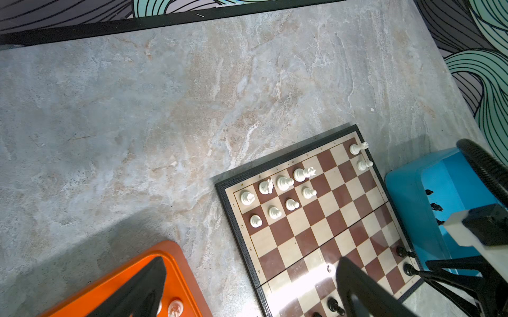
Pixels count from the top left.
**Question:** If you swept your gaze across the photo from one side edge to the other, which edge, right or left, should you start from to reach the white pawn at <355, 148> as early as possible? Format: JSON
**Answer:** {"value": "right"}

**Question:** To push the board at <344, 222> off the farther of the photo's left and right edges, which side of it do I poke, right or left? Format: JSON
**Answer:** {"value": "right"}

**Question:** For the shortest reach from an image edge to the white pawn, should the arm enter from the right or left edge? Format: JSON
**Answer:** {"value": "right"}

